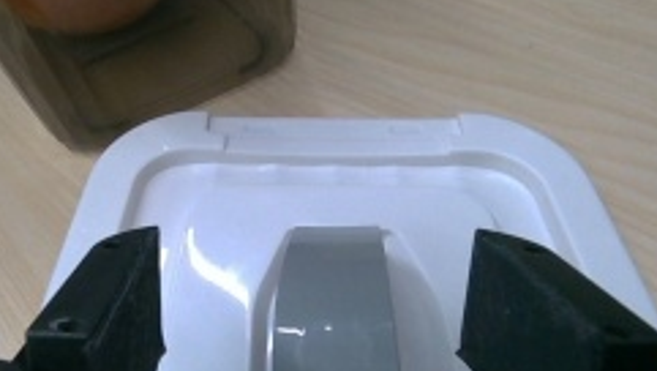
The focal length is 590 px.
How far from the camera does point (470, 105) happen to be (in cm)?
25.7

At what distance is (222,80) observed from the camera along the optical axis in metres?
0.274

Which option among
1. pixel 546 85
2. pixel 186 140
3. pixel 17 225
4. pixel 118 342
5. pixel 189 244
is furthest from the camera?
pixel 546 85

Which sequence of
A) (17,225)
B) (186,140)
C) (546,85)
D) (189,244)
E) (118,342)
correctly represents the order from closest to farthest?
1. (118,342)
2. (189,244)
3. (186,140)
4. (17,225)
5. (546,85)

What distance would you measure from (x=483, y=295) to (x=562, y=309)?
0.020 metres

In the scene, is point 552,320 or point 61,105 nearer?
point 552,320

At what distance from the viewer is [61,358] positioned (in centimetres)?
6.4

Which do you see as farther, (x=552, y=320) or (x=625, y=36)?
(x=625, y=36)

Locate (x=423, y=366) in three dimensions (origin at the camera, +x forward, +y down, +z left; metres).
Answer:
(0.169, 0.051, -0.027)

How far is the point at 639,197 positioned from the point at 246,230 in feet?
0.439

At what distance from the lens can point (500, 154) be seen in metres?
0.216

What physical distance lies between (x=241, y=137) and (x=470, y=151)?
8.1 centimetres

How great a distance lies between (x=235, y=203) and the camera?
0.197 meters

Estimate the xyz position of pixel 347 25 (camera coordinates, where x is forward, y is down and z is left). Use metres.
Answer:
(0.308, -0.080, -0.009)

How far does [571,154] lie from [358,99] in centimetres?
8.8

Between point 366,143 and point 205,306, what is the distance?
8.4 centimetres

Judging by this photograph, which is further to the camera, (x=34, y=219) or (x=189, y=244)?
(x=34, y=219)

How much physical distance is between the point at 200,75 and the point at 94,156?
0.200 ft

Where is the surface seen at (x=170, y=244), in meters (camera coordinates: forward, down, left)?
(0.185, 0.019, 0.051)

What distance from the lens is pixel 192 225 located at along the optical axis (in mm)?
189

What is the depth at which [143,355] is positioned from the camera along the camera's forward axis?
8.4 centimetres

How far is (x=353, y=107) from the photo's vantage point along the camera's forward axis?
10.40 inches

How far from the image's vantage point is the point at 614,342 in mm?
71
